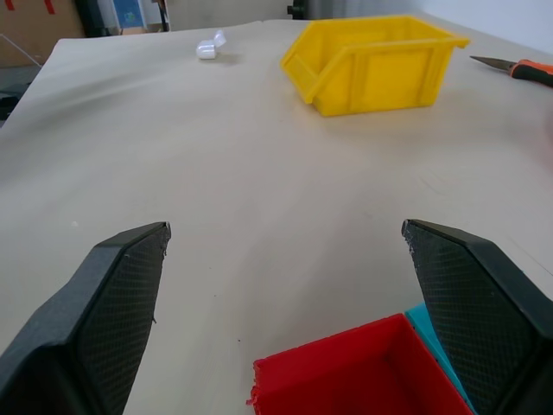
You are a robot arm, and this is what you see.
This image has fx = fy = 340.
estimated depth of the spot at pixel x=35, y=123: 0.406 m
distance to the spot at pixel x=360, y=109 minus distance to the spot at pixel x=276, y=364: 0.256 m
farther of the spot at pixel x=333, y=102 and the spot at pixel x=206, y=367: the spot at pixel x=333, y=102
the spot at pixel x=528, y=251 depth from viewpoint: 0.233 m
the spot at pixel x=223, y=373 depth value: 0.170 m
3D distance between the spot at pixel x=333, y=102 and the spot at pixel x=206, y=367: 0.304 m
